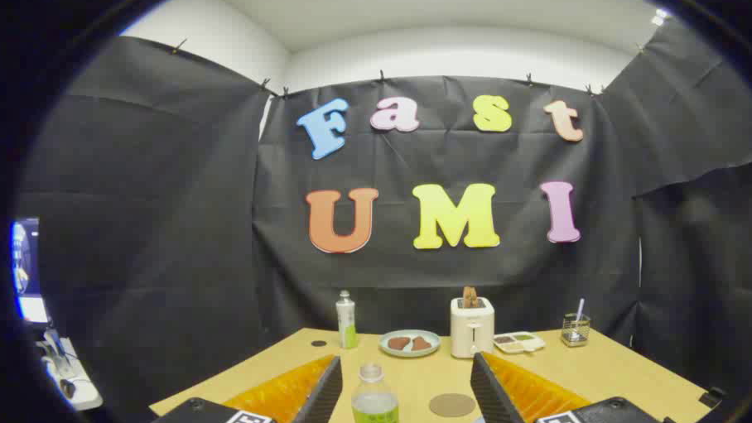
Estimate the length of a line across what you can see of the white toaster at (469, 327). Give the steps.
Real span ≈ 12.3 cm
Edges: (450, 327), (494, 327)
Apparent span = 494 - 450 = 44 px
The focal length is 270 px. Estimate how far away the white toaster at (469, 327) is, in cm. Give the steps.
Depth = focal length * real span / apparent span = 270 * 12.3 / 44 = 75.5 cm
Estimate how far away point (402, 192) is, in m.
1.071
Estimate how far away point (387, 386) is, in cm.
29.7
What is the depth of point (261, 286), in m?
0.993
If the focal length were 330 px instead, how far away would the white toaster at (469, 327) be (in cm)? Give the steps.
Depth = focal length * real span / apparent span = 330 * 12.3 / 44 = 92.3 cm
